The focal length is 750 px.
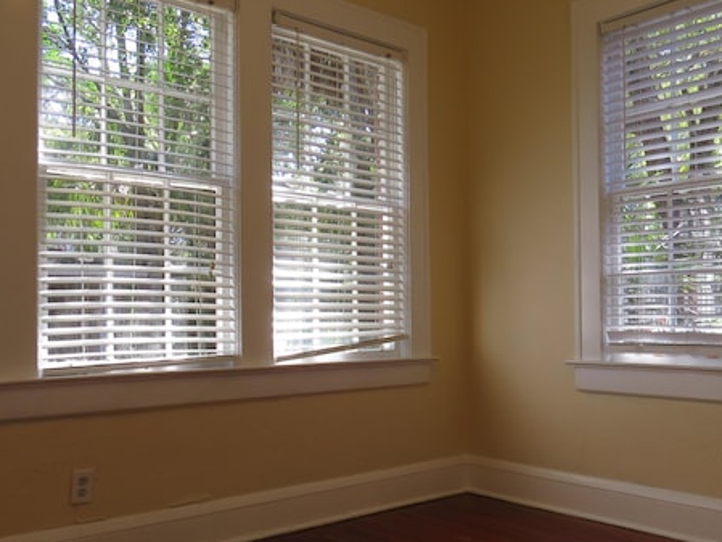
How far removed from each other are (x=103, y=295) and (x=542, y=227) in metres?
2.11

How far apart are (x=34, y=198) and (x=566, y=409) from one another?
2.51 meters

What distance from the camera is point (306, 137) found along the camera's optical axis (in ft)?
11.2

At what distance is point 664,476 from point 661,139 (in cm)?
146

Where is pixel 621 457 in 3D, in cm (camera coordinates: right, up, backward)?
(117, -84, -335)

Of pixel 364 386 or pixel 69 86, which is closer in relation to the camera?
pixel 69 86

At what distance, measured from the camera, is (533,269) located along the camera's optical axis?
375 centimetres

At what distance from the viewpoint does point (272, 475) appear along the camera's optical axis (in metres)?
3.18

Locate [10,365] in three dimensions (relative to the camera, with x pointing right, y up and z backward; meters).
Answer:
(-1.20, -0.32, -2.50)

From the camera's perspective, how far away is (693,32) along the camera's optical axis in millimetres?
3219

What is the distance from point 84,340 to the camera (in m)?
2.69

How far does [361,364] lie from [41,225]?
5.11 ft

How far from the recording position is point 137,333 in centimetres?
286

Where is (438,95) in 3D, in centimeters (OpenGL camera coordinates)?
(41, 93, -402)

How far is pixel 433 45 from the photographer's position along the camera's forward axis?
4.01 meters

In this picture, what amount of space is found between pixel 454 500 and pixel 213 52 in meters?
2.43

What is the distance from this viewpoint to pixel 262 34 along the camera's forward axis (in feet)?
10.7

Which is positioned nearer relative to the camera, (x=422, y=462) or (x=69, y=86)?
(x=69, y=86)

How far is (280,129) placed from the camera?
3341 mm

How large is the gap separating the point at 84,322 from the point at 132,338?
0.61ft

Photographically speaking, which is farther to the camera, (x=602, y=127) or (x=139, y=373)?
(x=602, y=127)
